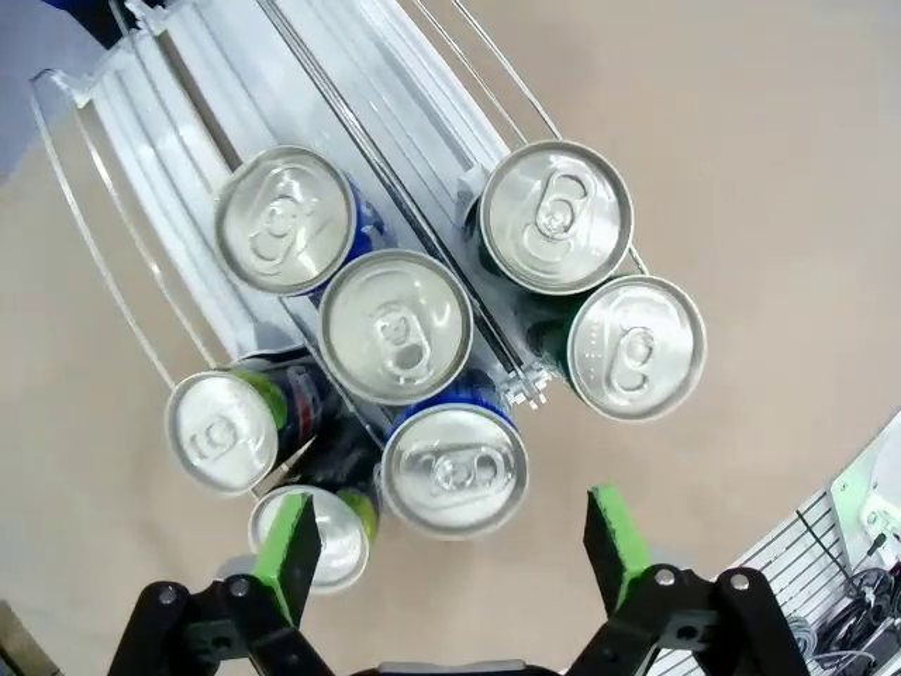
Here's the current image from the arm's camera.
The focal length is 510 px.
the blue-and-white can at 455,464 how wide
5 cm or so.
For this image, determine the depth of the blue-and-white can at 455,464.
17 cm from the camera.
